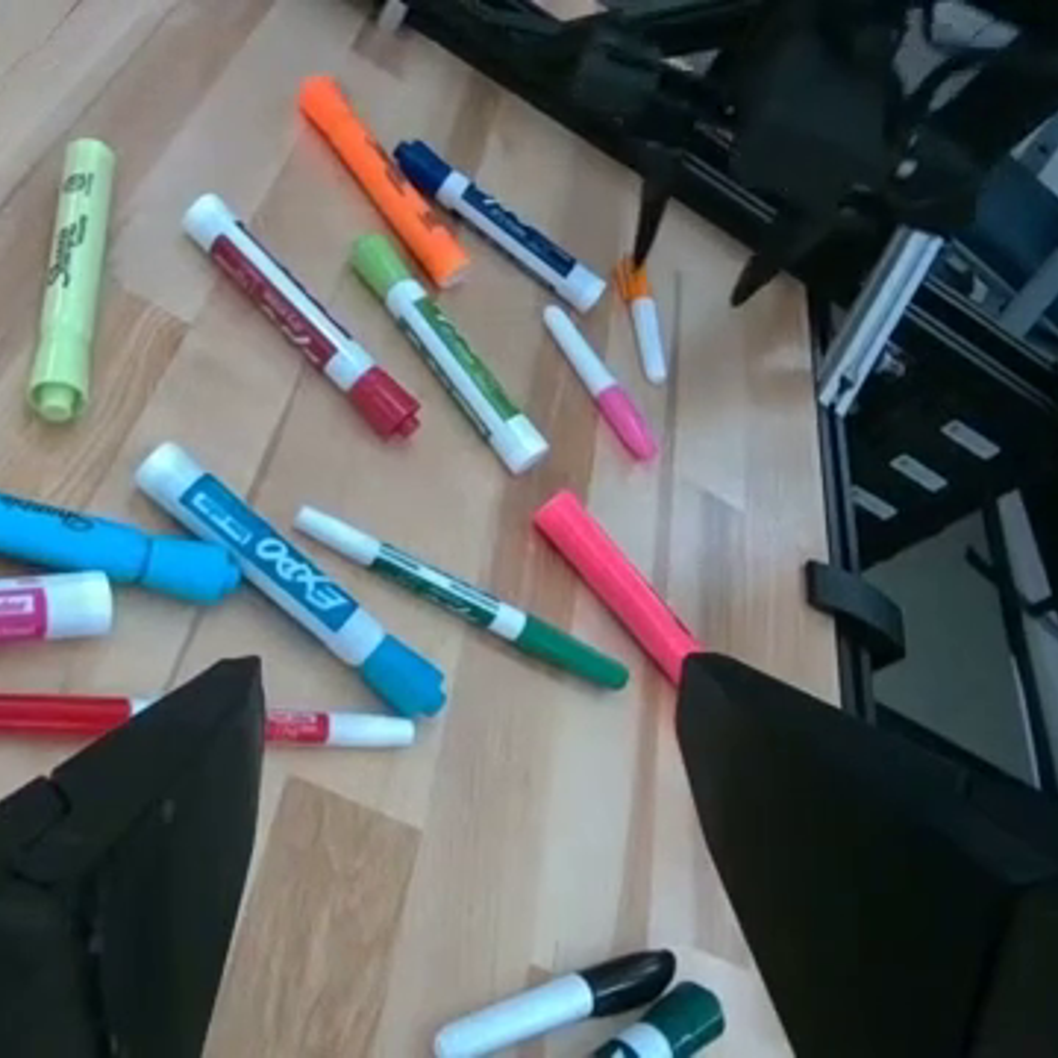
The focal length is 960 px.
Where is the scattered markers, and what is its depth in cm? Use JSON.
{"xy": [304, 559], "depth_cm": 30.3}
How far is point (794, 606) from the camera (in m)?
0.44
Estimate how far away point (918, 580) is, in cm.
219.5
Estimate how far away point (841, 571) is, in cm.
45.5
